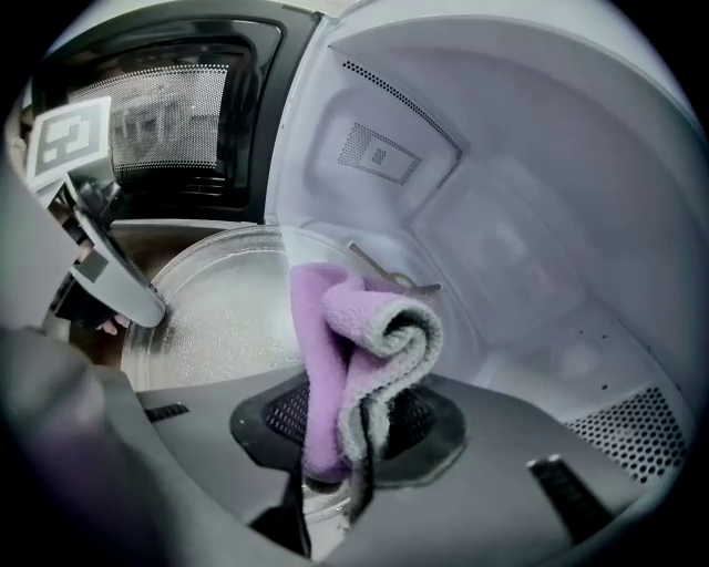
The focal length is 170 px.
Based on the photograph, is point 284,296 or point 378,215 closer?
point 284,296

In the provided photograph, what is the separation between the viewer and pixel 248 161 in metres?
0.133

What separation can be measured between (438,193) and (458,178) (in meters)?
0.044

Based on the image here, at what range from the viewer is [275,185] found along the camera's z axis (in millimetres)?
162

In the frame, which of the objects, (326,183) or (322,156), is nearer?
(322,156)

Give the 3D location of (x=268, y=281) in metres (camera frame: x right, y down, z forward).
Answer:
(-0.078, 0.000, 0.142)

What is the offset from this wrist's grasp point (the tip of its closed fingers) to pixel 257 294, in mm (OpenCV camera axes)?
(-79, -42, 30)

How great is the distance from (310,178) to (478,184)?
256 millimetres

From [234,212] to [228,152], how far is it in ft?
0.237

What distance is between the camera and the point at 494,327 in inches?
8.66

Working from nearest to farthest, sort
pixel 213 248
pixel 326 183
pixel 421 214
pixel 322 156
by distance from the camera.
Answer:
pixel 213 248, pixel 322 156, pixel 326 183, pixel 421 214

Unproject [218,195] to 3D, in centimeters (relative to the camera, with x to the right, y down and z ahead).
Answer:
(-15.8, -10.0, 15.0)

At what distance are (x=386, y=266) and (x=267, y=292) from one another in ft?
0.494

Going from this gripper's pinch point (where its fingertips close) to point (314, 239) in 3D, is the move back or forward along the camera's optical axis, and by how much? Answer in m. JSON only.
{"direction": "forward", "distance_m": 0.064}

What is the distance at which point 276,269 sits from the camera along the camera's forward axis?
0.146 meters

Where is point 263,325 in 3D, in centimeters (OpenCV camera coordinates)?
(-7.9, 3.8, 13.1)

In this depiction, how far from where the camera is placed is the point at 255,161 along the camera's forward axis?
0.136 m

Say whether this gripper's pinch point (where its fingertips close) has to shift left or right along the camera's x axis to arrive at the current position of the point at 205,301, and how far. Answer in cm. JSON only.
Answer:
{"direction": "left", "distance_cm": 12.4}

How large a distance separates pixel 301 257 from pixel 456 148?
0.280m

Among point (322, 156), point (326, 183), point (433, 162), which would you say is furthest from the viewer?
point (433, 162)

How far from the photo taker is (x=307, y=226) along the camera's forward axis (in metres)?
0.199

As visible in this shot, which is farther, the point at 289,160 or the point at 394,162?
the point at 394,162

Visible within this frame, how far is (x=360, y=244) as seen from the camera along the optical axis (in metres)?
0.231

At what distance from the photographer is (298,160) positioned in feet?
0.477

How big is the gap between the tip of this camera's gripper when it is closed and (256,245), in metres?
0.131

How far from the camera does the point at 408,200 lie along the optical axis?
0.285 metres

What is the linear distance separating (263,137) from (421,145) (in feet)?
0.695
